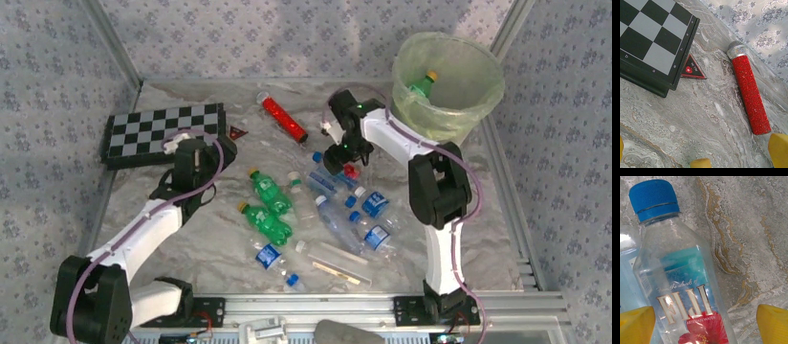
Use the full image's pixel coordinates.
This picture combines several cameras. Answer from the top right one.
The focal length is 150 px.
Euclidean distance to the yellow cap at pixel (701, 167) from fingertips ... 12.8 centimetres.
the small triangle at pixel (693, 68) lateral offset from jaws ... Left by 0.3 centimetres.
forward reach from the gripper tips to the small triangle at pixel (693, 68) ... 21.4 centimetres.
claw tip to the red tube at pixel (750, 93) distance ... 27.4 centimetres.
